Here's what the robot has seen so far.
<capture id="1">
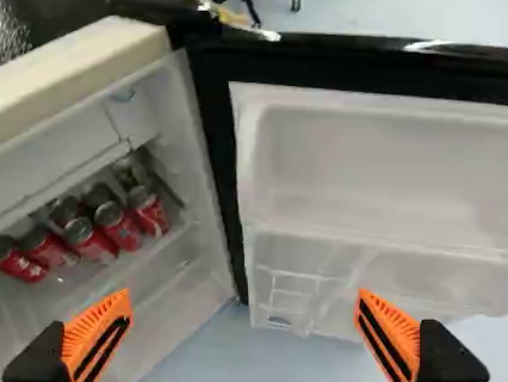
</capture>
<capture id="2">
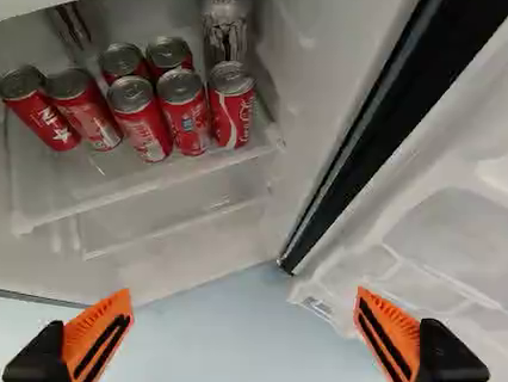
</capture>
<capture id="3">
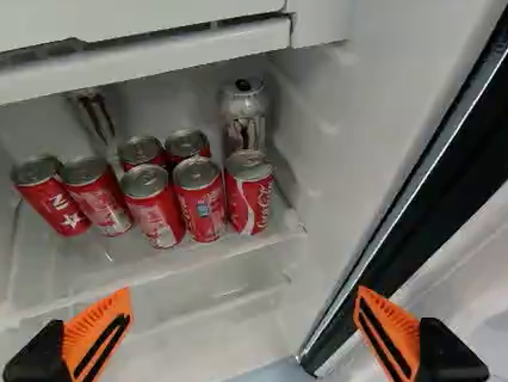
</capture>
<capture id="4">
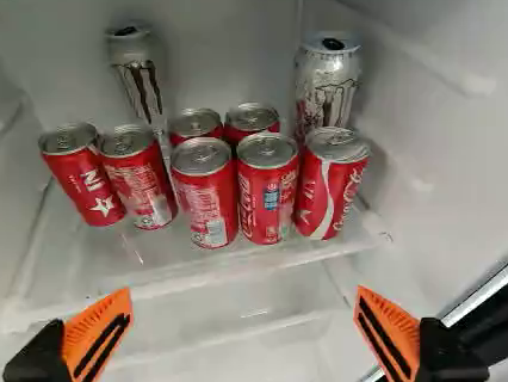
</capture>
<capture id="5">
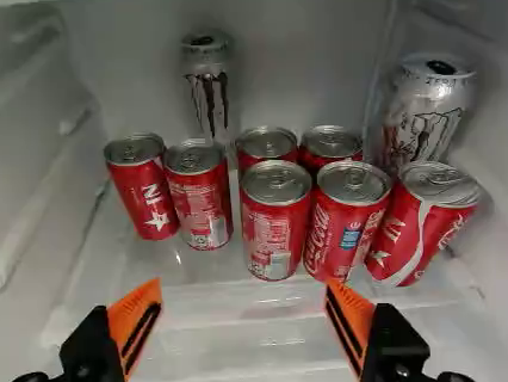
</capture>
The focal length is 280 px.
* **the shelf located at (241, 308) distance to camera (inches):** 10.0
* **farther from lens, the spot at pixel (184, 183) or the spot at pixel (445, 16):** spot at pixel (445, 16)
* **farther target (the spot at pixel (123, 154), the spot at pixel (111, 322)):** spot at pixel (123, 154)
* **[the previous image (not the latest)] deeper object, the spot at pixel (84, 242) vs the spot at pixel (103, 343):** spot at pixel (84, 242)
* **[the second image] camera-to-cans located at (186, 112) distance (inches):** 13.9
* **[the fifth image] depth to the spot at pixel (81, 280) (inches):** 11.0
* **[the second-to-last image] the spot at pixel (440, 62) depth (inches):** 8.9
